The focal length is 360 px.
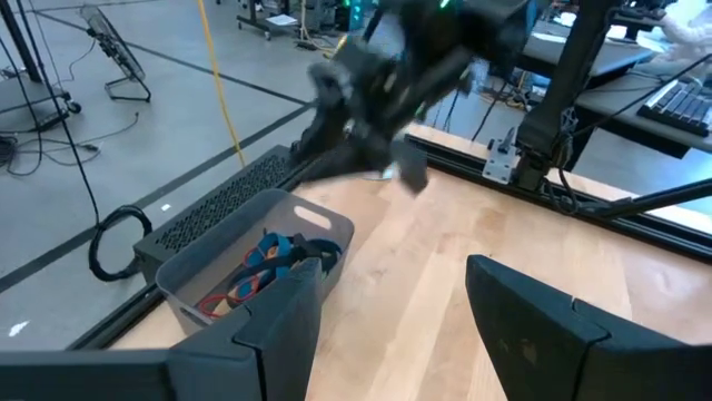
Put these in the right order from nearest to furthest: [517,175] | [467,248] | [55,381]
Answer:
1. [55,381]
2. [467,248]
3. [517,175]

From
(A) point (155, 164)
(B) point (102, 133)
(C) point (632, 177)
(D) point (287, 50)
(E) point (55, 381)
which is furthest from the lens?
(D) point (287, 50)

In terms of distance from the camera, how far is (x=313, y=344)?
0.303ft

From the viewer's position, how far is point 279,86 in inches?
124.41

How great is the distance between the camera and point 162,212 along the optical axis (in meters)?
1.748

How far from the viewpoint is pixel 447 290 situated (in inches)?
19.21

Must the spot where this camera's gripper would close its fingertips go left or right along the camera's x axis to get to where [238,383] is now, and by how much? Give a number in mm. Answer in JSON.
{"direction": "left", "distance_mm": 27}

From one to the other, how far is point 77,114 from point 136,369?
3.021 m

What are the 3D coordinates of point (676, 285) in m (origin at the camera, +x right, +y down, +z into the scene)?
(0.493, 0.126, 0.552)

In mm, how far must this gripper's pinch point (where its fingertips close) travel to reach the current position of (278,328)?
50

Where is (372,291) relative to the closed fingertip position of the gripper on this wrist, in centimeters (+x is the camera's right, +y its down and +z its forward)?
(0.7, 9.4, 36.0)

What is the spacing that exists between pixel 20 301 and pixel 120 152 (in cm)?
105.0

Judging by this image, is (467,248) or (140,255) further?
(140,255)

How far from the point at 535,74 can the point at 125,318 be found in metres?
1.171

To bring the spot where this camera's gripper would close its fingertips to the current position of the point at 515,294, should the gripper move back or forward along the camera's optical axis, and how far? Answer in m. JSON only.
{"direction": "back", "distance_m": 0.032}

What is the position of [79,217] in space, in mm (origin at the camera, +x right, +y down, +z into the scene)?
(-1285, 62, 1638)

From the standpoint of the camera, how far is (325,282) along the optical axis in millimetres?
421

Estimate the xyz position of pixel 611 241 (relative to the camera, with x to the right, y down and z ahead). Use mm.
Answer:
(438, 64, 620)

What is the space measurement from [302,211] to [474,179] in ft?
1.250

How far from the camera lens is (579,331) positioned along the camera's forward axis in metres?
0.061

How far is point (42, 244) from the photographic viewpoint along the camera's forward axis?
149.6 centimetres

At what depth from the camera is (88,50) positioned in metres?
3.182

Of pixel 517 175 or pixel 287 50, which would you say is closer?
pixel 517 175

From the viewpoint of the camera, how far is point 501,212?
0.644 metres

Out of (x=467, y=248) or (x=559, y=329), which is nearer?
(x=559, y=329)

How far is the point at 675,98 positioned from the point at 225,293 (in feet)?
4.214

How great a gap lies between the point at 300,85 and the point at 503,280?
3391 millimetres
